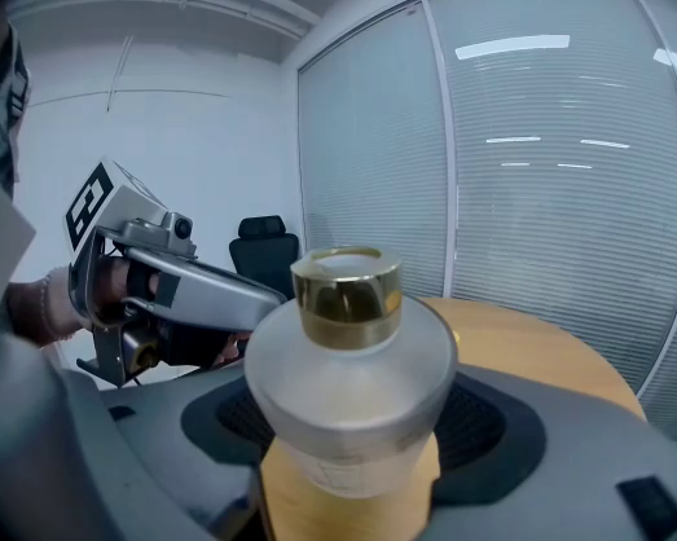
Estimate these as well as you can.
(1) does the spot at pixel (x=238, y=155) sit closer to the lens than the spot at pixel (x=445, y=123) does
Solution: No
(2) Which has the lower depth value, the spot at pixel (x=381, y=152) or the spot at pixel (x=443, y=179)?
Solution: The spot at pixel (x=443, y=179)
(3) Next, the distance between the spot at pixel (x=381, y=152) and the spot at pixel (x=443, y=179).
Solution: 374 mm
